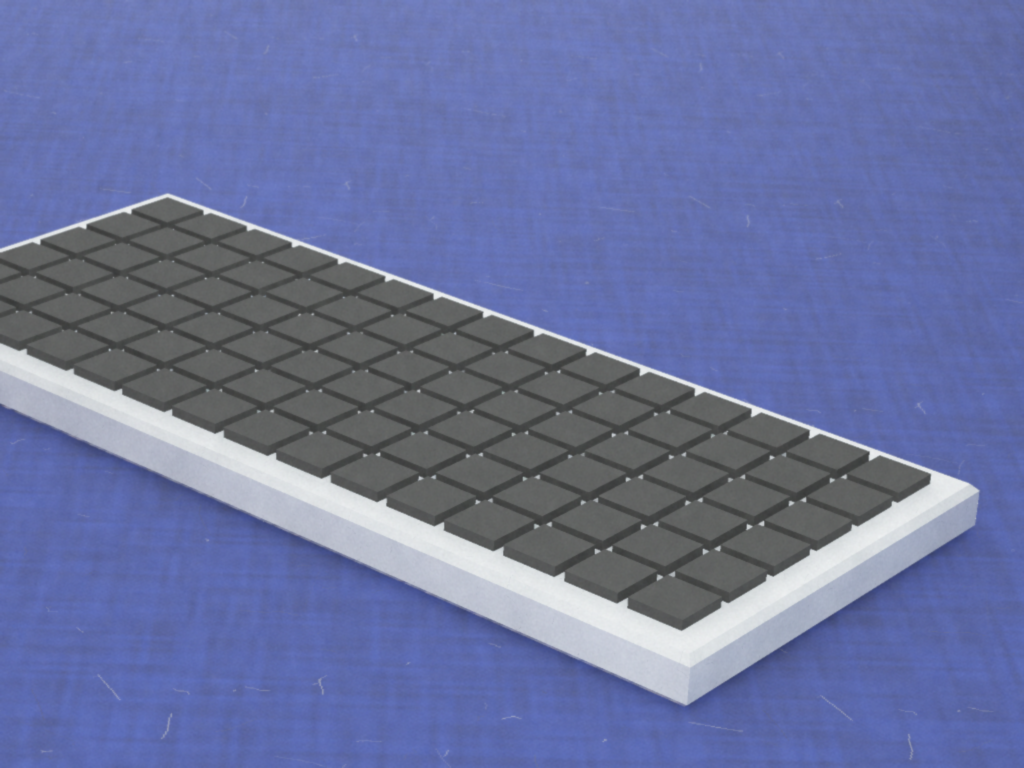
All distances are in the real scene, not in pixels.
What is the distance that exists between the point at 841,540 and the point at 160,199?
0.286m

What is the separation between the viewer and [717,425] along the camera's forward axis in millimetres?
767

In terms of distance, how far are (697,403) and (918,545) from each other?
8.1cm

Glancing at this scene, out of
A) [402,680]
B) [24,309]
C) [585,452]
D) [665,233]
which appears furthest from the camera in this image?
[665,233]

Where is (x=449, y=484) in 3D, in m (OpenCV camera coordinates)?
(-0.016, 0.026, 0.729)

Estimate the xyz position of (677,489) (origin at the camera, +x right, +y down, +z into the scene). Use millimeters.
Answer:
(42, 27, 732)

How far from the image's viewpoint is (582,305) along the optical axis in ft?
2.901

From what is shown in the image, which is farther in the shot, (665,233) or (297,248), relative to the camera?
(665,233)

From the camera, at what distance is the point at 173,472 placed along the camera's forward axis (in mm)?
753

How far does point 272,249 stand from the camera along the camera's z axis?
86.7 cm

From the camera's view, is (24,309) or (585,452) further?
(24,309)

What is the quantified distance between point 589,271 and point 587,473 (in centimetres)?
18.5

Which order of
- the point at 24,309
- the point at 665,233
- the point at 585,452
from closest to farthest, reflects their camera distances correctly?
the point at 585,452 → the point at 24,309 → the point at 665,233

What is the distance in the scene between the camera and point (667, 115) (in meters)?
1.058

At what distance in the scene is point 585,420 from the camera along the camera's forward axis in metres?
0.765

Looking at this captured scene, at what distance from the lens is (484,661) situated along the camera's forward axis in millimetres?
678

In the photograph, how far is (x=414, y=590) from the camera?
2.324ft

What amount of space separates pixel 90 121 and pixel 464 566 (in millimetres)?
378

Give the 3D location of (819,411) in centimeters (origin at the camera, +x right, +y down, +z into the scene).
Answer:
(8.8, 0.8, 82.0)

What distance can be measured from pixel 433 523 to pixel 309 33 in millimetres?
457

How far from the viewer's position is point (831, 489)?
0.734m

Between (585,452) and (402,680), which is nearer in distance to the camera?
(402,680)

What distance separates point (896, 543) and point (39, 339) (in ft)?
0.814
